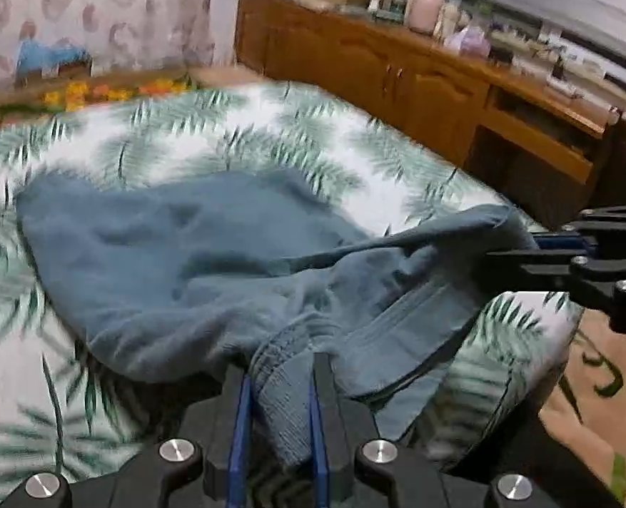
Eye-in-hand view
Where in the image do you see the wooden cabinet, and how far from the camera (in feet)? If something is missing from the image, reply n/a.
column 398, row 73, 4.9 feet
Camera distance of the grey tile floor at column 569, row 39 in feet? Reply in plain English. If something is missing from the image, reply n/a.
n/a
